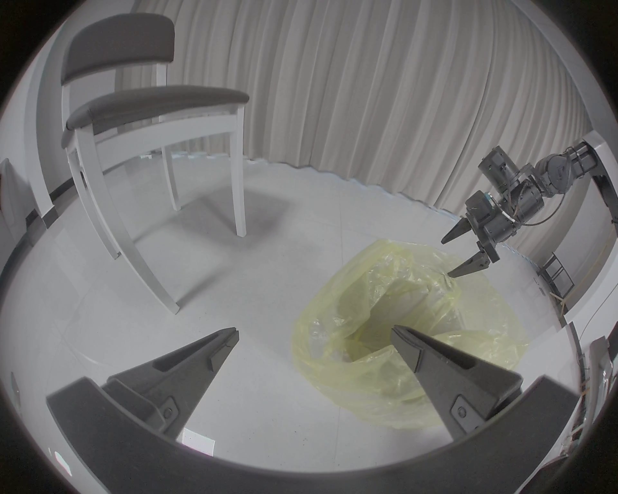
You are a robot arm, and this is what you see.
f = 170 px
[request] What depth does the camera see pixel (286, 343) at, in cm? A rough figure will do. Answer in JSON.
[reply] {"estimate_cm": 30}
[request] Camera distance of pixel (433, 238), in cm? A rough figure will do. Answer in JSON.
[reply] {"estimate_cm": 58}
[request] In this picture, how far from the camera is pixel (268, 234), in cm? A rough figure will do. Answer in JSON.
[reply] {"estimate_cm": 46}
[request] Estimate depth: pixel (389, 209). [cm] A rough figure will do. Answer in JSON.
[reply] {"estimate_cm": 63}
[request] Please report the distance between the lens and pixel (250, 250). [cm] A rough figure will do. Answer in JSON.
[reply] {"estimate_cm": 42}
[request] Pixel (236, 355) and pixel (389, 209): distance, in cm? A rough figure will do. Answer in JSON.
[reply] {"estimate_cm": 69}
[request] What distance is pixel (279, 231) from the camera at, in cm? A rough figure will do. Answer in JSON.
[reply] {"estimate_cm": 47}
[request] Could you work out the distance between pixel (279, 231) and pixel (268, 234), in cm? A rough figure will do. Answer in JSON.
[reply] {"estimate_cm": 3}
